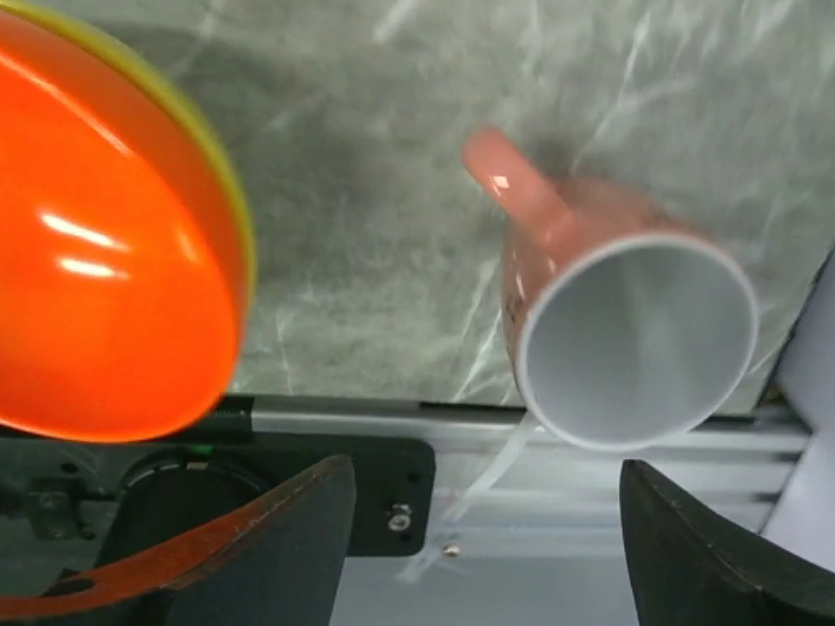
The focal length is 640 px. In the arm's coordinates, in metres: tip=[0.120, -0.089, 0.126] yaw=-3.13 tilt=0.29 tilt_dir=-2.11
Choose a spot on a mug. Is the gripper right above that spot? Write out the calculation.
Mug: at (626, 384)
Where the gripper would land: (446, 258)
Error right in the picture ≈ 0.052 m
Error up in the picture ≈ -0.017 m
Picture right, in the arm's axes = (cos(yaw), sin(yaw)) = (cos(-3.13), sin(-3.13)) = (-1.000, -0.012)
Picture up, in the arm's axes = (-sin(yaw), cos(yaw)) = (0.012, -1.000)
Move = error right × picture right + error up × picture up = 0.052 × (-1.000, -0.012) + (-0.017) × (0.012, -1.000) = (-0.052, 0.016) m
Target = tip + move = (0.120, -0.089) + (-0.052, 0.016) = (0.068, -0.073) m
Distance to move = √((-0.052)² + 0.016²) = 0.054 m
Lined up (within 0.02 m)? 0.054 ≥ 0.02, so no
